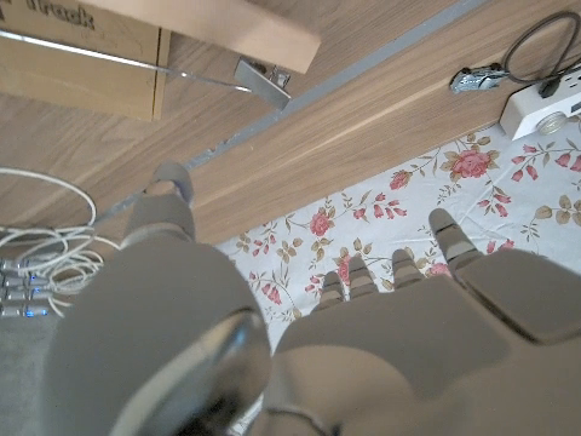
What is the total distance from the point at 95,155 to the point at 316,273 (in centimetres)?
41.8

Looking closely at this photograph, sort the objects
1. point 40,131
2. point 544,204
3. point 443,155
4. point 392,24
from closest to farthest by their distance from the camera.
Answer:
point 392,24
point 40,131
point 544,204
point 443,155

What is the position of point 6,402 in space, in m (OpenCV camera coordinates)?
(-0.763, 0.458, 0.745)

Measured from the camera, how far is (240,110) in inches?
13.94

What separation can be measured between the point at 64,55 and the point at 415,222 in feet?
1.74

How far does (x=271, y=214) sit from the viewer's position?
0.62 meters

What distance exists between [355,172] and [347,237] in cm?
12.4

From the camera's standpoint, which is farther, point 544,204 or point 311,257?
point 311,257

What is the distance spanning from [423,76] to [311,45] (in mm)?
235

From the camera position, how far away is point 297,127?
401 millimetres

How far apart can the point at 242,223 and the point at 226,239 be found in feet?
0.29

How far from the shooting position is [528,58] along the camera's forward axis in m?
0.37

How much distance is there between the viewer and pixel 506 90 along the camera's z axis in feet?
1.37

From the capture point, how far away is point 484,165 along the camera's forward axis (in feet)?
1.56

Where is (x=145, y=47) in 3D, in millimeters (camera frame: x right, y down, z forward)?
(-138, -150, 268)

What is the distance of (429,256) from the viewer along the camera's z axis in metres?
0.48

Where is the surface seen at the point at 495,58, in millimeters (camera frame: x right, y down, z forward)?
(280, -199, 361)

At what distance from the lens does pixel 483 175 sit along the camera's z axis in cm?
47.4

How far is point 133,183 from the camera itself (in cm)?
43.6

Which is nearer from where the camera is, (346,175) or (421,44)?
(421,44)

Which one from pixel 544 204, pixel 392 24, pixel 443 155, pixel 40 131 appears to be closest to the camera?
pixel 392 24

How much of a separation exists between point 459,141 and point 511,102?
95 millimetres
